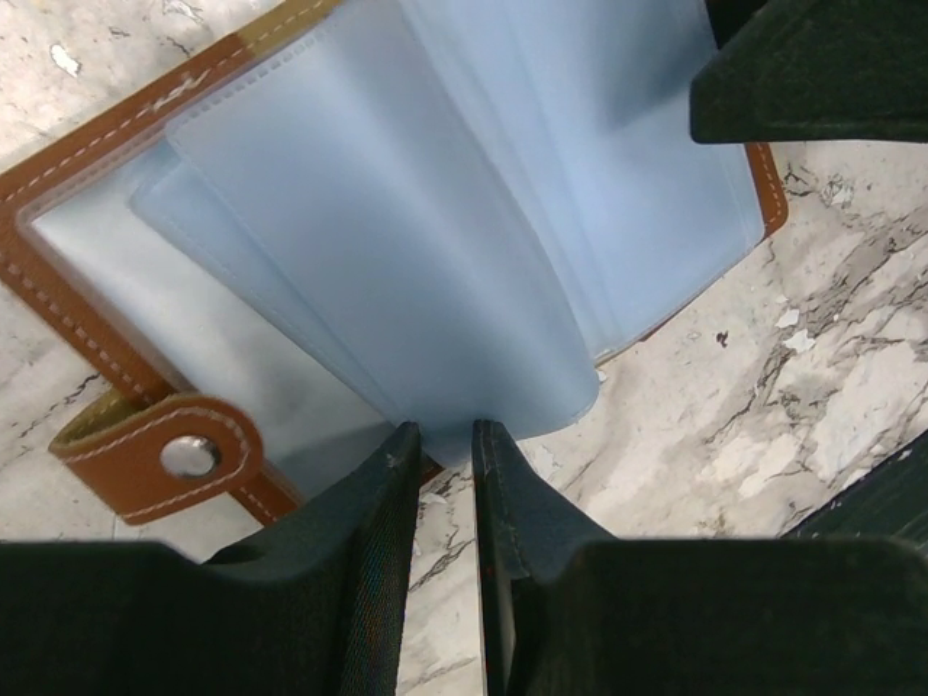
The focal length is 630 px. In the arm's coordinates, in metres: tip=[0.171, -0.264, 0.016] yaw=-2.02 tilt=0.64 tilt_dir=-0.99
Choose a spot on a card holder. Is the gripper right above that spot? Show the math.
Card holder: at (341, 245)
Going straight down, the gripper lands at: (446, 434)
Error right in the image ≈ -0.023 m
Error up in the image ≈ 0.047 m
Image right, in the arm's axes = (cos(yaw), sin(yaw)) = (cos(-2.02), sin(-2.02)) = (-0.434, -0.901)
Image up, in the arm's axes = (-sin(yaw), cos(yaw)) = (0.901, -0.434)
Move = error right × image right + error up × image up = -0.023 × (-0.434, -0.901) + 0.047 × (0.901, -0.434) = (0.052, 0.000) m
New position = tip + move = (0.171, -0.264) + (0.052, 0.000) = (0.223, -0.264) m
Distance to move = √(0.052² + 0.000²) = 0.052 m
Lined up (within 0.02 m)? 0.052 ≥ 0.02, so no
